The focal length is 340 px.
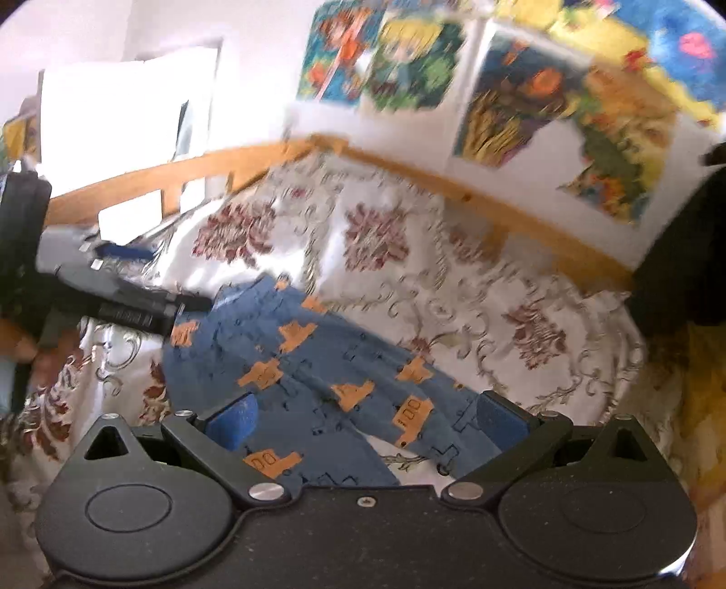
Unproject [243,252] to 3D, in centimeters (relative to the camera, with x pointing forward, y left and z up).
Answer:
(54.2, 21.0, 10.3)

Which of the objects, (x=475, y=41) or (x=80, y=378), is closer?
(x=80, y=378)

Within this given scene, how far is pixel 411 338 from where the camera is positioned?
57.9 cm

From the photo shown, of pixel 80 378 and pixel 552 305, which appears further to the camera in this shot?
pixel 552 305

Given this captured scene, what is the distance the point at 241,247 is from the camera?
21.37 inches

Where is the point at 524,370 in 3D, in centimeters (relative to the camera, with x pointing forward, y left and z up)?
(53.4, -26.9, -9.9)

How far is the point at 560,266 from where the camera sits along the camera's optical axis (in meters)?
0.74

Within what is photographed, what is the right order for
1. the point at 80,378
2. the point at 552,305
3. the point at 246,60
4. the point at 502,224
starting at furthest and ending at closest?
1. the point at 246,60
2. the point at 502,224
3. the point at 552,305
4. the point at 80,378

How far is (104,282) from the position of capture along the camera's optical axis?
17.0cm

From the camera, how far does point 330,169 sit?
28.22 inches

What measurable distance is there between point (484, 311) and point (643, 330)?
1.057 feet

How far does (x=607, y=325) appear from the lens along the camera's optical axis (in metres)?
0.54

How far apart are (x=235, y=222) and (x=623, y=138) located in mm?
890

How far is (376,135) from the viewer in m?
0.87

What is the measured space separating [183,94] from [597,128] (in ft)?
5.25

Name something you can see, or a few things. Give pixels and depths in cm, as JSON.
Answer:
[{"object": "floral bedspread", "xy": [499, 290], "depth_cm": 62.6}, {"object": "pants", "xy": [309, 363], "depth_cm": 48.2}]

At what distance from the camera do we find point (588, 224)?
27.75 inches

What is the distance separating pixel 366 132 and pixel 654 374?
94.1 cm
